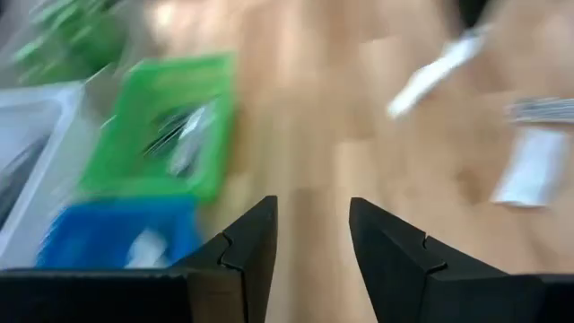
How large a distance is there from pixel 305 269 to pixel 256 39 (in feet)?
1.000

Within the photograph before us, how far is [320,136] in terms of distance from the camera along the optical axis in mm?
294

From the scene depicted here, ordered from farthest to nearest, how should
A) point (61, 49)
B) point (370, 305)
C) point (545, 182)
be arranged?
point (61, 49)
point (545, 182)
point (370, 305)

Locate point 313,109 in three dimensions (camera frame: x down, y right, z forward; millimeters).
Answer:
(-59, 26, 313)

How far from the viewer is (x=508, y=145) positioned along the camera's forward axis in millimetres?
253

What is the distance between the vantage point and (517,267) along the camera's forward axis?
20.6 cm

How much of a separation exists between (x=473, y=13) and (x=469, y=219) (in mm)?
153

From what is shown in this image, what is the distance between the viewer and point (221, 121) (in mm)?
278

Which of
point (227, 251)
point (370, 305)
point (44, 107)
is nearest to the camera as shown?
point (227, 251)

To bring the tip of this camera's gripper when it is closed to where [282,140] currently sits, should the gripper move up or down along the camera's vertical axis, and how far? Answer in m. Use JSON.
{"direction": "up", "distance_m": 0.043}

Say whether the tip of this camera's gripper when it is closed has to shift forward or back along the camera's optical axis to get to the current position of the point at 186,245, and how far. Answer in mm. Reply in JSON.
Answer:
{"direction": "forward", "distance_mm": 95}

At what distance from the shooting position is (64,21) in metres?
0.316

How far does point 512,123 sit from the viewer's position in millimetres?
264

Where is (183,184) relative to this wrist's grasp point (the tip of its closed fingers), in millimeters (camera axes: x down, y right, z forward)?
(-4, -91, 113)

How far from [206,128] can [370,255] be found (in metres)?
0.249

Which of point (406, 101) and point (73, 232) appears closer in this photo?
point (73, 232)

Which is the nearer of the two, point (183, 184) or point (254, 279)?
point (254, 279)

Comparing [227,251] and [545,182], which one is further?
[545,182]

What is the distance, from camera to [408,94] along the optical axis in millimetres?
300

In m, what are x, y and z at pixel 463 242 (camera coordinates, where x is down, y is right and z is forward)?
(0.060, 0.133, 0.221)

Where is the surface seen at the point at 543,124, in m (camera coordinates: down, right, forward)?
(-0.036, 0.229, 0.258)

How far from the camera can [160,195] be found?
0.751 ft

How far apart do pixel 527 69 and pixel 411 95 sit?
0.118 m

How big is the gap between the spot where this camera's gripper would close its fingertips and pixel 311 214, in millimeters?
146

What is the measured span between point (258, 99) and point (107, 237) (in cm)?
20.5

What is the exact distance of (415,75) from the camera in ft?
1.024
